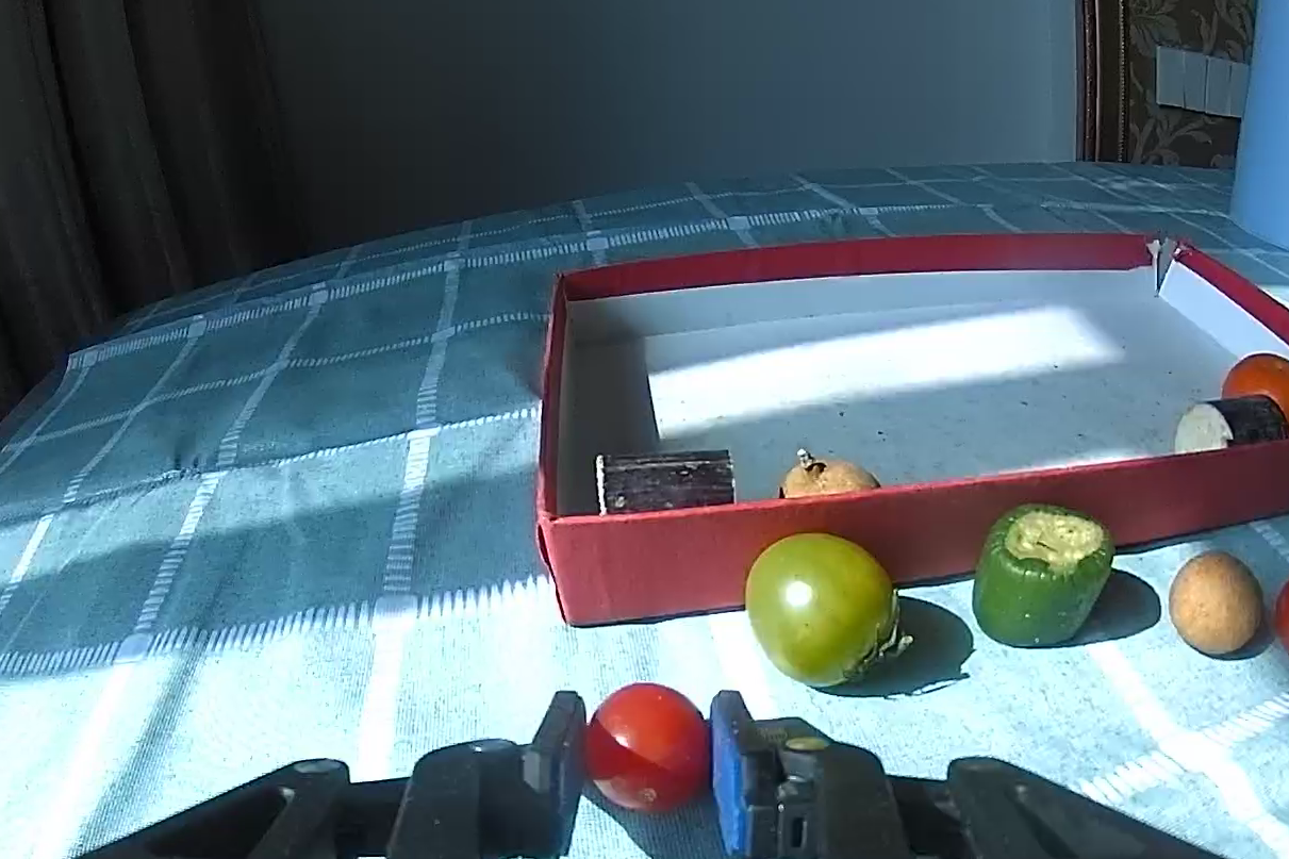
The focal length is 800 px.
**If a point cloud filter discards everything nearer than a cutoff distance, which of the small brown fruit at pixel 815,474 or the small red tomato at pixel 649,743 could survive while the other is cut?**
The small brown fruit.

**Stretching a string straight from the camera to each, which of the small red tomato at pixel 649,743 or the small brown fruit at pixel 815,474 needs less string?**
The small red tomato.

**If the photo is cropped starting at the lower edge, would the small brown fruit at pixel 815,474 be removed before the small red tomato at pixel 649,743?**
No.

